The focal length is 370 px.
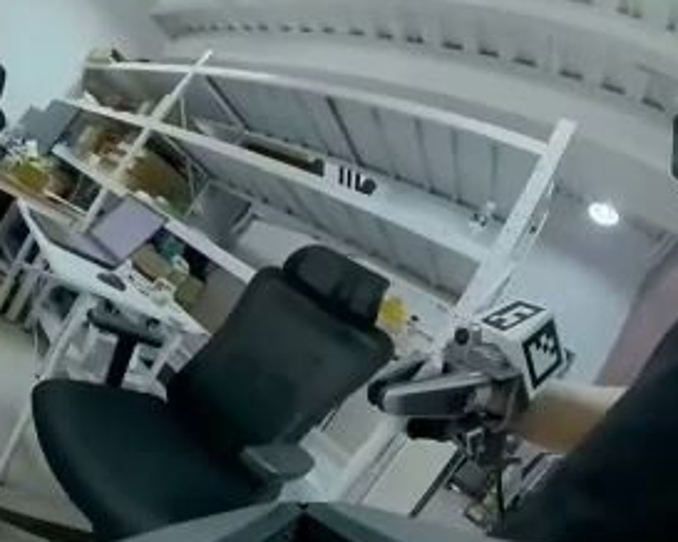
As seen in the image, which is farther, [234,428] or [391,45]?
[391,45]

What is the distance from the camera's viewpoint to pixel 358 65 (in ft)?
8.169

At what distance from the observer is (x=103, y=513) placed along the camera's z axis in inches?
20.22

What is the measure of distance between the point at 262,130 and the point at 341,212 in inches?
57.79

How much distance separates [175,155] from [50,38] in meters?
1.987

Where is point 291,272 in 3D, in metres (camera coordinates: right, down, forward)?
(-0.152, 0.002, 1.207)

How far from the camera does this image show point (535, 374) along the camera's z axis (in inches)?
12.93

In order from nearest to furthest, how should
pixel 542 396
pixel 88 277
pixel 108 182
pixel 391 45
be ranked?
pixel 542 396
pixel 88 277
pixel 108 182
pixel 391 45

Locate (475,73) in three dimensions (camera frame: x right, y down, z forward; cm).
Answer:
(83.1, -119.7, 214.5)

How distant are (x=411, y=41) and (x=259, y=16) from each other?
4.770 feet

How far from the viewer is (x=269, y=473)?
1.901ft

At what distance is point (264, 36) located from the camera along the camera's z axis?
3.090 meters

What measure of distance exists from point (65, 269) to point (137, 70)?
2423 millimetres

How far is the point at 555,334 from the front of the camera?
13.42 inches

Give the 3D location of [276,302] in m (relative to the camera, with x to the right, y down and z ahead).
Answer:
(-0.196, 0.097, 1.169)

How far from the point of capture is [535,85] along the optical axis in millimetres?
1973

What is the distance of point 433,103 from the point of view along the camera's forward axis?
2.275m

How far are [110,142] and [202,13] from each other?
1991 mm

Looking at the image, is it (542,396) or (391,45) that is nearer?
(542,396)

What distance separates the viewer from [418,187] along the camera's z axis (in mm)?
1952

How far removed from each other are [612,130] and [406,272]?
1.341 m

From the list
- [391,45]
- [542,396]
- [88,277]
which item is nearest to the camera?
[542,396]

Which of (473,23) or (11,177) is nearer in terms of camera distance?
(11,177)
